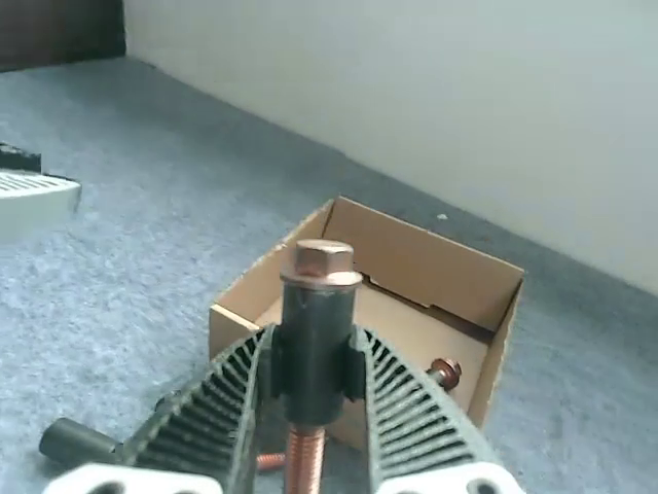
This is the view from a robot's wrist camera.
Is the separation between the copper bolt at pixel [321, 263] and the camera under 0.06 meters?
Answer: No
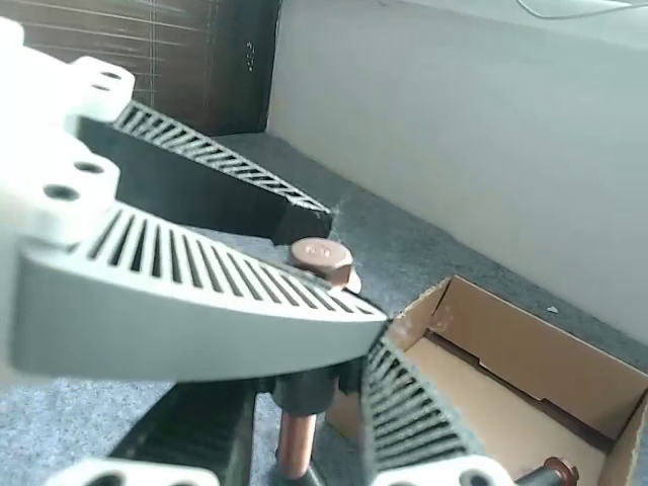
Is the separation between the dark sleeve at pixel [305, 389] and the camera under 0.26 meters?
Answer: Yes
